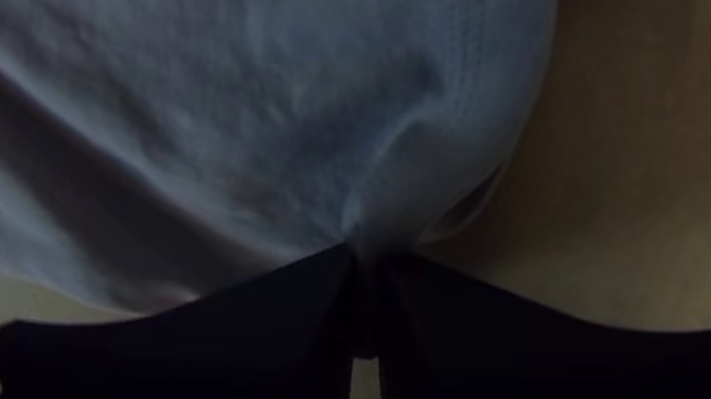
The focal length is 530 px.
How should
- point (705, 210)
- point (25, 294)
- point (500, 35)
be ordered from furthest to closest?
point (25, 294) > point (705, 210) > point (500, 35)

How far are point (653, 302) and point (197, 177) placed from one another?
0.386 feet

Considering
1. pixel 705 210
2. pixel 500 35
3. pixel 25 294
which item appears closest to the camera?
pixel 500 35

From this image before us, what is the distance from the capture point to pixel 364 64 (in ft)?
0.310

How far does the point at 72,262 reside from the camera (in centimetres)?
11.3

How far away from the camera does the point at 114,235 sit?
11.3 centimetres

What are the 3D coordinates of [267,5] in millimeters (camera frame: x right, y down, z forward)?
(-17, -35, 91)

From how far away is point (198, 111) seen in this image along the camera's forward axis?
101 mm

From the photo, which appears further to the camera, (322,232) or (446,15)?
(322,232)

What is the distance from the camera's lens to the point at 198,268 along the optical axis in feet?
0.392

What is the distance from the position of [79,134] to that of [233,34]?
0.145 ft

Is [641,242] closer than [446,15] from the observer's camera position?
No

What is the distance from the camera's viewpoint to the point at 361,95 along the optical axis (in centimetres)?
9.8

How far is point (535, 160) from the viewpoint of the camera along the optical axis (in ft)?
0.349

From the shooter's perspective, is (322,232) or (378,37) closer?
(378,37)

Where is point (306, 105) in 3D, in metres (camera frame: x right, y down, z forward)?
(-0.009, -0.018, 0.100)

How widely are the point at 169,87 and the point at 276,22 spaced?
26 millimetres

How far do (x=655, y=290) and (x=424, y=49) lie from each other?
0.089 meters

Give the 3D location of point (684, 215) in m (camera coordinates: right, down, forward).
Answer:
(0.080, 0.007, 0.110)

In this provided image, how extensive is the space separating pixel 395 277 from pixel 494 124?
0.033m

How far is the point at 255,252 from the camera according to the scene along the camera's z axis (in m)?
0.118

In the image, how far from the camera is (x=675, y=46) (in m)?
0.093

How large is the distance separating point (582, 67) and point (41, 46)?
11.5 cm
